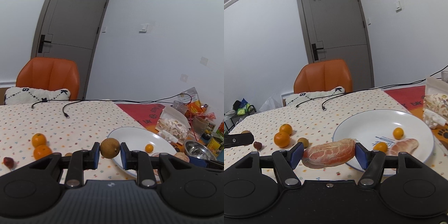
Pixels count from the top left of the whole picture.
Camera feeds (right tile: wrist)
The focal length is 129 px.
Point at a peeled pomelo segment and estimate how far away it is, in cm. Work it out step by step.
Location: (329, 155)
Endpoints: (302, 161), (355, 148)
Span in the image = √((355 - 302)² + (161 - 148)²) = 55 px
Real span ≈ 5.5 cm
Depth = focal length · real span / span in the image = 129 · 5.5 / 55 = 12.9 cm
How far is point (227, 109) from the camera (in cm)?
178.8
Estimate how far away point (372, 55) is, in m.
1.635
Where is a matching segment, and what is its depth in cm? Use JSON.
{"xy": [404, 145], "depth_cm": 20.9}
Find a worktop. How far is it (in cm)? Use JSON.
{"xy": [309, 120], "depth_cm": 43.1}
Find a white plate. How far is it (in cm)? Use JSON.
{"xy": [360, 119], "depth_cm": 31.9}
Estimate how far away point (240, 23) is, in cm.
123.7
